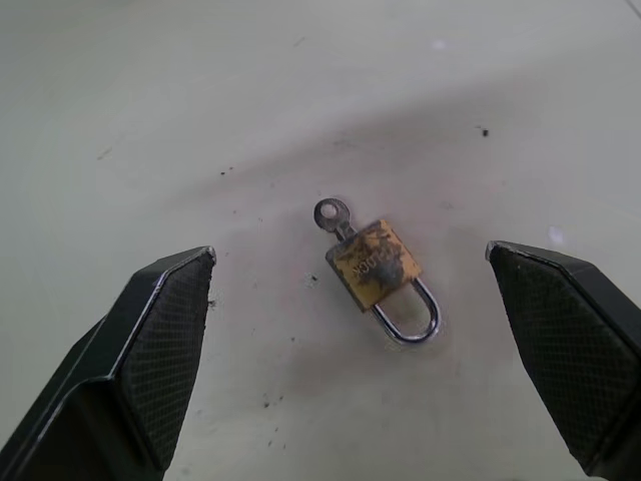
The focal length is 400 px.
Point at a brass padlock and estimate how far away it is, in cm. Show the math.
Location: (373, 263)
Opposite edges: (325, 199), (427, 338)
Span in the image = sqrt((427 - 325)**2 + (338 - 199)**2) = 172 px
Actual span ~ 5.8 cm
Distance from the camera = focal length * actual span / span in the image = 400 * 5.8 / 172 = 13.5 cm
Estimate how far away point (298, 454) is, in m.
0.111
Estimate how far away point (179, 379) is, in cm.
7.6
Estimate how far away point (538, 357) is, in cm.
8.0
